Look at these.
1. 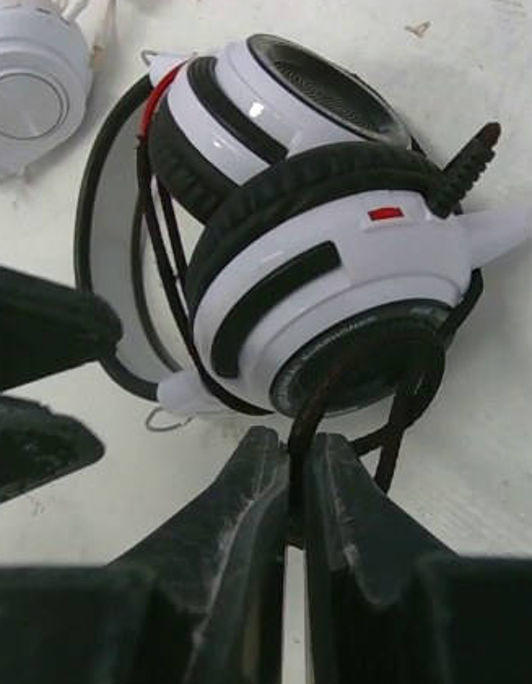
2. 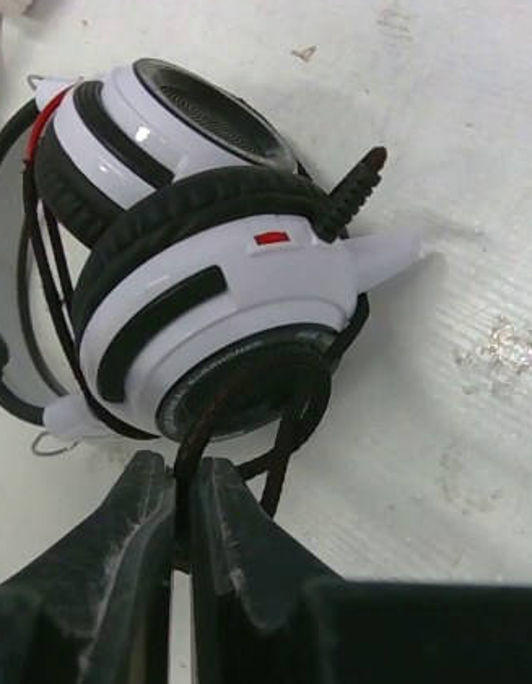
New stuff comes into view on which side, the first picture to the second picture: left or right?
right
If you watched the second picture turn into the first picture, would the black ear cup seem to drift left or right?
right
